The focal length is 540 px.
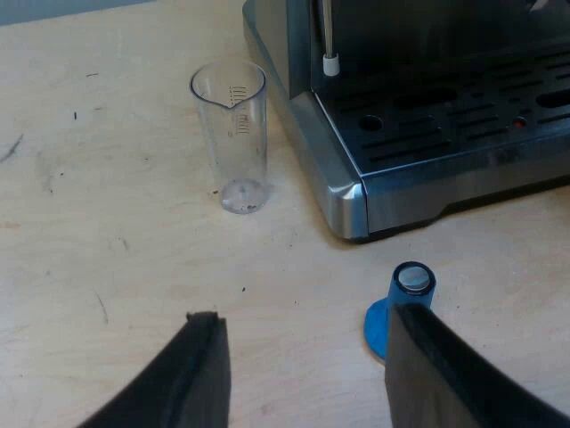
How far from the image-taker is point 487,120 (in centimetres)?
42.9

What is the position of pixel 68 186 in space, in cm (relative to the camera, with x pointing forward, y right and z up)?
(47.0, -19.4, 3.5)

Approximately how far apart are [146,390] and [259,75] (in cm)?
32.4

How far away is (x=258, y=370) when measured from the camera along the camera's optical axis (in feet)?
1.161

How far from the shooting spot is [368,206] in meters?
0.389

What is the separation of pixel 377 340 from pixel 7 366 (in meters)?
0.244

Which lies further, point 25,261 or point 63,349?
point 25,261

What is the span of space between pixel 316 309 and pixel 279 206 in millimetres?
105

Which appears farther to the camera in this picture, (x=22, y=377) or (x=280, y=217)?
(x=280, y=217)

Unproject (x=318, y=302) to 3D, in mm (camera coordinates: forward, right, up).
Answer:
(387, 19, -54)

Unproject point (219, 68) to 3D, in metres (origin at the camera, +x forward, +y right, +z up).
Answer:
(0.388, -0.052, 0.114)

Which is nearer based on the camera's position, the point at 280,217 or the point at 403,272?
the point at 403,272

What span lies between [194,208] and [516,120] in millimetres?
267

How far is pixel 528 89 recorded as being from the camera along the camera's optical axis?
1.485 feet

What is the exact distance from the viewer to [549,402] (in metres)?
0.336

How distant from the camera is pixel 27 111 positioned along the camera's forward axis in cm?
54.1

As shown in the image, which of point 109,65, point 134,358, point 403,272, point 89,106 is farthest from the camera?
point 109,65

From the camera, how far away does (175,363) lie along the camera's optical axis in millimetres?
91

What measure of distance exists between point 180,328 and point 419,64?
301mm

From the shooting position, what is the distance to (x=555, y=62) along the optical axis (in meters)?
0.477

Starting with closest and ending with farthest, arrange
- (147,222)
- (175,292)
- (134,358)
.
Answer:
(134,358) → (175,292) → (147,222)

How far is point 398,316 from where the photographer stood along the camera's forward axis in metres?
0.110

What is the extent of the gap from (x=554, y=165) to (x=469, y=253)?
0.096 meters
